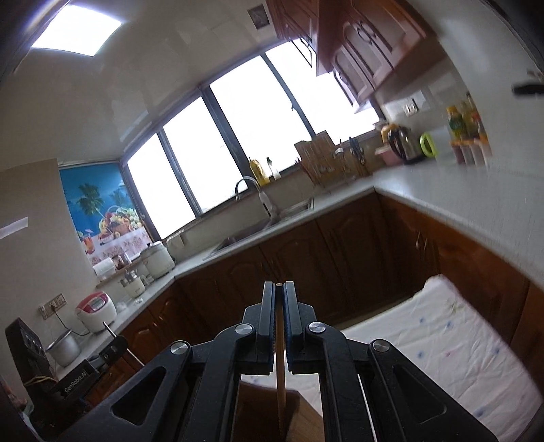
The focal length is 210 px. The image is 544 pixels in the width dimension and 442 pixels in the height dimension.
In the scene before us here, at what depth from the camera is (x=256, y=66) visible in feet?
4.890

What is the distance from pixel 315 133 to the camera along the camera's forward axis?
5.304 feet

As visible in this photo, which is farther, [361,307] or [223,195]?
[223,195]

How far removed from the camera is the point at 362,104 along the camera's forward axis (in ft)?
3.635

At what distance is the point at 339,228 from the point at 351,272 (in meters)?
0.283

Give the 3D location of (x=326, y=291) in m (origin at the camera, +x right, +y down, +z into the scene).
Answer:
(0.305, 0.354, 1.212)

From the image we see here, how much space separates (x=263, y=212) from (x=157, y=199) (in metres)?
1.273

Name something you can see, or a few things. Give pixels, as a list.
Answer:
- slim wooden stick [279,373]

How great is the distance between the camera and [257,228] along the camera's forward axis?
5.182 ft

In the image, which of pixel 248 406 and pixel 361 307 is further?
pixel 361 307

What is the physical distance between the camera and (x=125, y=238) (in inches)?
68.74

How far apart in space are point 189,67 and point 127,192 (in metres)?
1.526

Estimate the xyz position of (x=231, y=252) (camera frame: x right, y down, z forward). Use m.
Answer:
(-0.269, 0.114, 1.223)

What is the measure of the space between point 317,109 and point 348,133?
333 mm

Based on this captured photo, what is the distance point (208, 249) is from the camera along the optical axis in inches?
68.60

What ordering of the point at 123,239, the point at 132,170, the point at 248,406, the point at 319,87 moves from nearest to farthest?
the point at 248,406 < the point at 319,87 < the point at 123,239 < the point at 132,170

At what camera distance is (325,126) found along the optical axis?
1581 millimetres

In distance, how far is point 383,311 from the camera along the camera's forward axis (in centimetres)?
108.7
